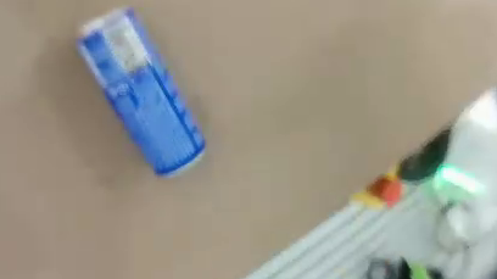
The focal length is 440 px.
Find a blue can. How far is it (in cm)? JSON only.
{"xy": [127, 66], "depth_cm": 31.7}
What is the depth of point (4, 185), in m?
0.341
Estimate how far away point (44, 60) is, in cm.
33.0
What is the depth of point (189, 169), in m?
0.412
